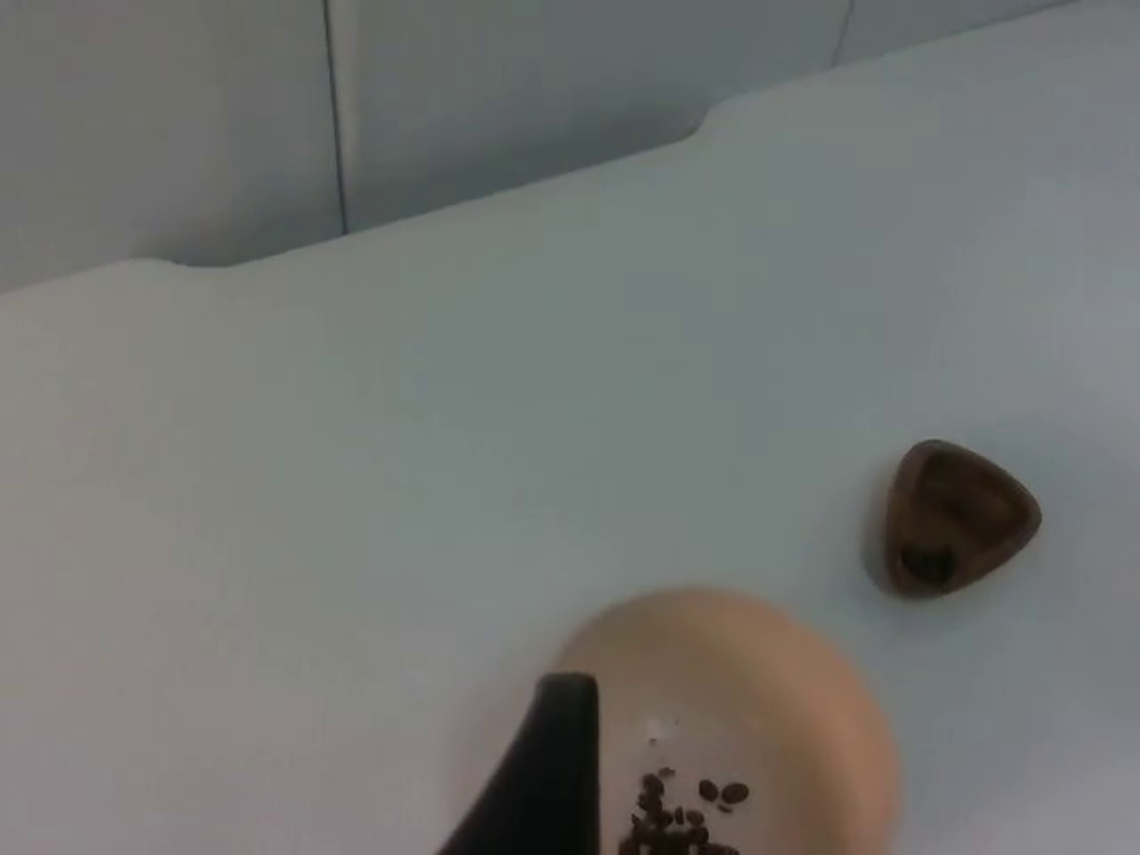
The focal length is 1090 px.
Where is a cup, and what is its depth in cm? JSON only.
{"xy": [953, 517], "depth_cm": 58.8}
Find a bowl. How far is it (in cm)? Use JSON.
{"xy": [802, 697], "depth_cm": 47.5}
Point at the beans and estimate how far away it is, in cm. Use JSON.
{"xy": [677, 822], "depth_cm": 47.4}
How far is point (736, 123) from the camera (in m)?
0.79
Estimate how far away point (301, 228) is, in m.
0.69
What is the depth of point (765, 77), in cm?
81.8
